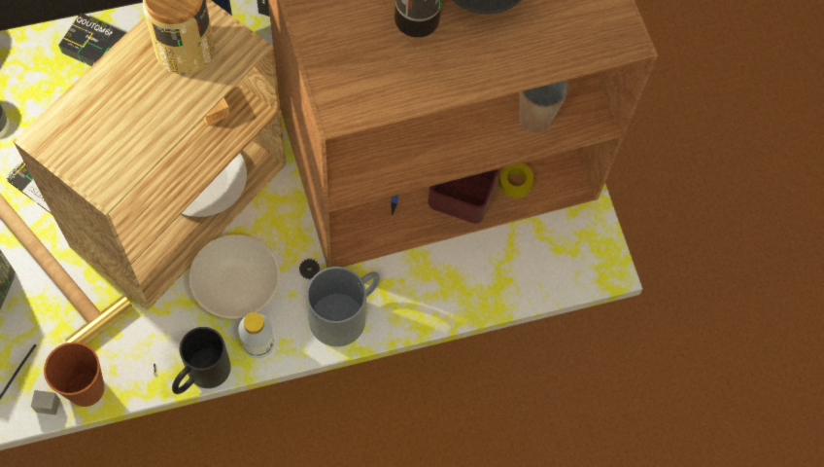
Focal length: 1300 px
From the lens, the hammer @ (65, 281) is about two hundred one centimetres away.
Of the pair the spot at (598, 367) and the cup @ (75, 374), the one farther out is the spot at (598, 367).
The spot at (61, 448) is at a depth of two hundred eighty centimetres.
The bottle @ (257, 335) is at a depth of one hundred ninety-three centimetres.
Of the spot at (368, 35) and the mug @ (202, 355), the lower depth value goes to the spot at (368, 35).
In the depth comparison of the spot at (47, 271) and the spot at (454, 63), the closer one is the spot at (454, 63).
